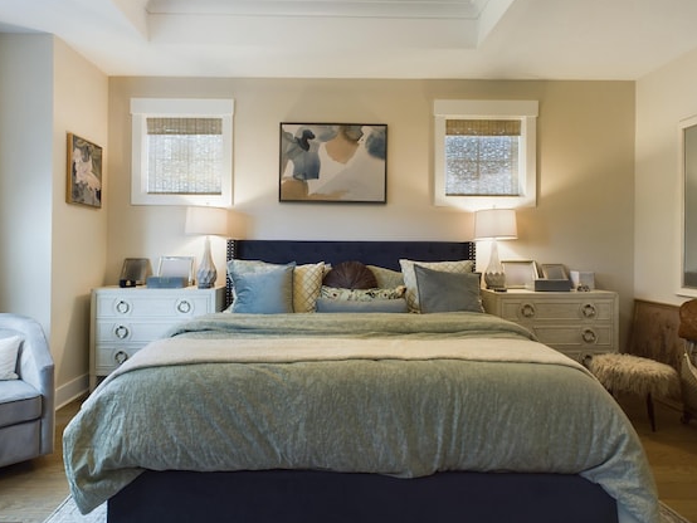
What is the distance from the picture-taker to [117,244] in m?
3.57

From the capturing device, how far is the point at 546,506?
5.07 ft

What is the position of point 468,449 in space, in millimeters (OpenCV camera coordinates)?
(418, 659, 1523)

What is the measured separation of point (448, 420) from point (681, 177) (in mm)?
3031

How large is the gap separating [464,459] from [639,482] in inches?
22.4

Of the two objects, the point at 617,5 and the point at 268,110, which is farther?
the point at 268,110

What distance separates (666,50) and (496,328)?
2.69 metres

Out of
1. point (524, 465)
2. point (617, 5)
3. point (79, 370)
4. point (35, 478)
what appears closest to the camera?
point (524, 465)

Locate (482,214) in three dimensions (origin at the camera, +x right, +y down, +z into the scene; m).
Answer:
(1.09, -0.39, 3.53)

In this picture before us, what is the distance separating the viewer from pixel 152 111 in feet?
11.6

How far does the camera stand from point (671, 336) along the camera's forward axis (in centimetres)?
336

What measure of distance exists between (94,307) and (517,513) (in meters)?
3.01

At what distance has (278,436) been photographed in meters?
1.49

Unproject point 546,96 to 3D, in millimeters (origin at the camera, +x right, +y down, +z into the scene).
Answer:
(1704, -1431, 3716)

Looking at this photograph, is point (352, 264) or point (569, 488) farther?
point (352, 264)

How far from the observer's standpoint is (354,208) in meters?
3.66

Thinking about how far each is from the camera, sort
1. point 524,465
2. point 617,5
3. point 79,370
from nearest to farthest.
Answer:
point 524,465
point 617,5
point 79,370

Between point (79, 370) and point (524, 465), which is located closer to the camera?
point (524, 465)

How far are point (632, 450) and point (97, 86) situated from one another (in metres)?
4.13

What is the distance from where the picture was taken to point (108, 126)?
11.6 ft

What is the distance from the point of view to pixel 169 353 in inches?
66.9

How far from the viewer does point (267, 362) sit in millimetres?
1623

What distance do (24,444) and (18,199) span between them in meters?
1.67
